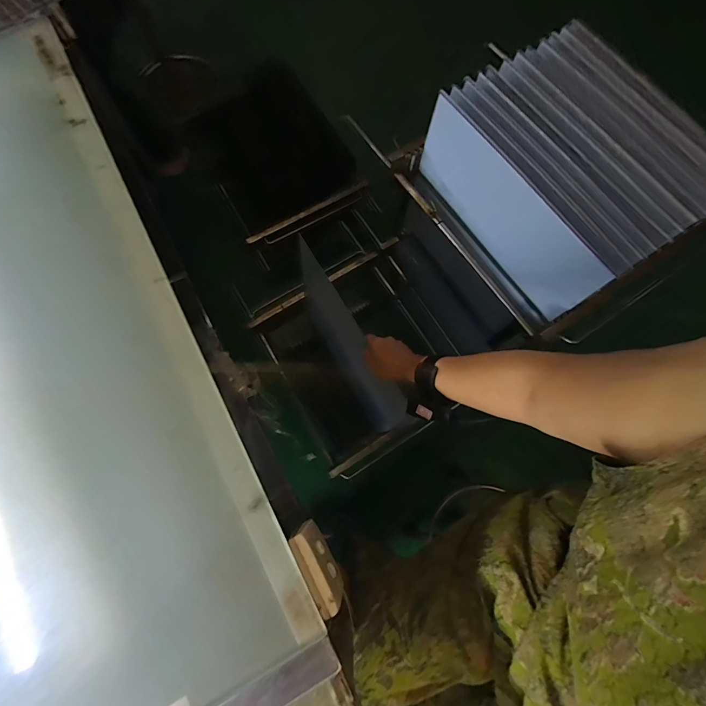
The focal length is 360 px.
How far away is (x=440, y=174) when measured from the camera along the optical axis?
2.276 ft

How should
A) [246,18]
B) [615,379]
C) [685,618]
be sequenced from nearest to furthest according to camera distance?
[685,618], [615,379], [246,18]

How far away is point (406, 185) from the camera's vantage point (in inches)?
27.99

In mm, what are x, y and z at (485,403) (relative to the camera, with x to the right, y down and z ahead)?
(165, 63, 454)

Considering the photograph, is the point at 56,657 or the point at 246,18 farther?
the point at 246,18

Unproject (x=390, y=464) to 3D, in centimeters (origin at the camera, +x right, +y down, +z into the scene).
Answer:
(11.2, 33.4, 109.5)

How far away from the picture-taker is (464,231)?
736 millimetres

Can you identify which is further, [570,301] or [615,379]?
[570,301]

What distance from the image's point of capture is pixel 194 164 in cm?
130.5

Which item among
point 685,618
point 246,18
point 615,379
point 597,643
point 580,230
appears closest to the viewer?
point 685,618

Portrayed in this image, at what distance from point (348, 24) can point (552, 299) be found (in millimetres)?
633

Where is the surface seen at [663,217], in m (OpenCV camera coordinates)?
(0.458, -0.201, 0.533)

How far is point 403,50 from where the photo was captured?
603 millimetres

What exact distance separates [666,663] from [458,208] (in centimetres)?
68.8

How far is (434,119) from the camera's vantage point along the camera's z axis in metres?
0.623

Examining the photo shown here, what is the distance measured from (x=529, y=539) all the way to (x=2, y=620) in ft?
2.538

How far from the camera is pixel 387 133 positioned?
0.706 m

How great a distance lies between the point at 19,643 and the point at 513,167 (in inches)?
41.28

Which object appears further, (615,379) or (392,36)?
(392,36)

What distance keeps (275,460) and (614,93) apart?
80.4 centimetres

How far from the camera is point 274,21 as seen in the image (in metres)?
0.993

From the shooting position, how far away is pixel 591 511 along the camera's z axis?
0.263m

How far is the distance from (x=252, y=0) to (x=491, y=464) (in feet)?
4.656
